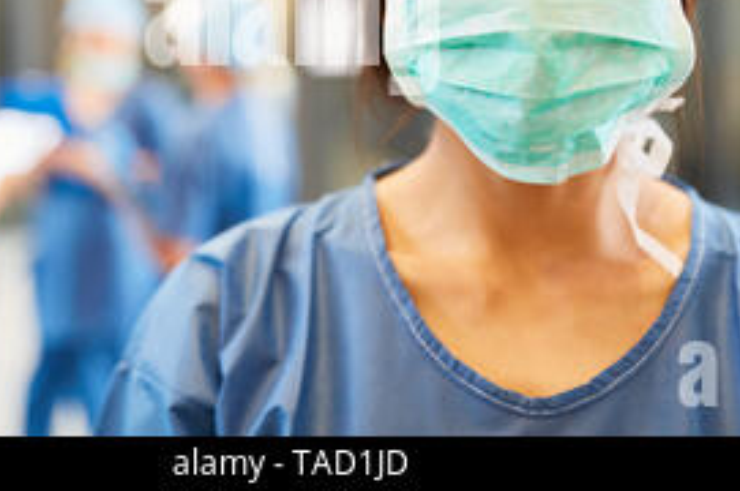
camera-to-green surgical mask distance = 33.2 inches
